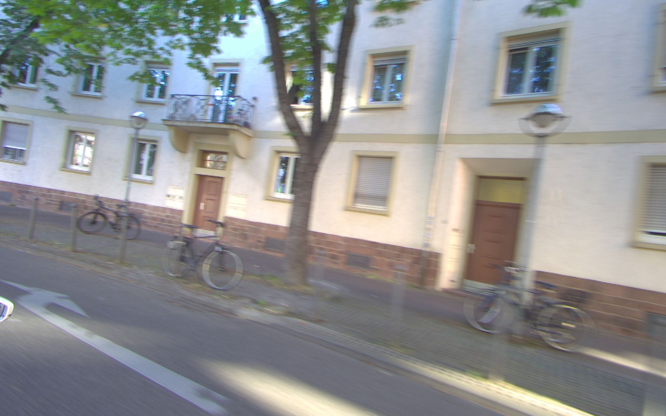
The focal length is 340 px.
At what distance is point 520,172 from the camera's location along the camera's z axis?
855cm

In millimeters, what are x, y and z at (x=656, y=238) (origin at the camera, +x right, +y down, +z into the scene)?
(6422, 411, 6818)

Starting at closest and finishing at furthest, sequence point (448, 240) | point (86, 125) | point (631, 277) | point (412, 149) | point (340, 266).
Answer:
point (631, 277) → point (448, 240) → point (412, 149) → point (340, 266) → point (86, 125)

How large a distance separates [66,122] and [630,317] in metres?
19.2

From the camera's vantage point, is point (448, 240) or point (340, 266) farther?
point (340, 266)

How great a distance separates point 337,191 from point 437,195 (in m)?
3.05

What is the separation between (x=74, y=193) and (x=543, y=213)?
16.5 metres

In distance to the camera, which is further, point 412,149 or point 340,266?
point 340,266

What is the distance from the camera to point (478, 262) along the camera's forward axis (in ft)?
30.0

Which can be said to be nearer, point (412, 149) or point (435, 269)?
point (435, 269)

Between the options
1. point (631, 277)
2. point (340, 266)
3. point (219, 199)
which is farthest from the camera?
point (219, 199)

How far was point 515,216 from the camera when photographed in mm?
8769

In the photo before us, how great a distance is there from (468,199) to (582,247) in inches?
108

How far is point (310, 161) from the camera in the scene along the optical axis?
6812 millimetres

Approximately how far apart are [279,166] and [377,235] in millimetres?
4359

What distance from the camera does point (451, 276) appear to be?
9012 mm

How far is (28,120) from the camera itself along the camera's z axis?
14.2m

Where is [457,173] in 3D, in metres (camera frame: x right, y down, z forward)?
(3.20, -1.11, 8.94)

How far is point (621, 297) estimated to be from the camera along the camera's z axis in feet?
22.4

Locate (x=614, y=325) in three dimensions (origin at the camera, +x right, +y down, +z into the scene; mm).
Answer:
(5604, 2088, 6860)

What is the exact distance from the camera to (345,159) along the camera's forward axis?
10550mm

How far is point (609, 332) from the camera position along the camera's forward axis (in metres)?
6.79

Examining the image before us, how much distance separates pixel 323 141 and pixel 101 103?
39.4 ft
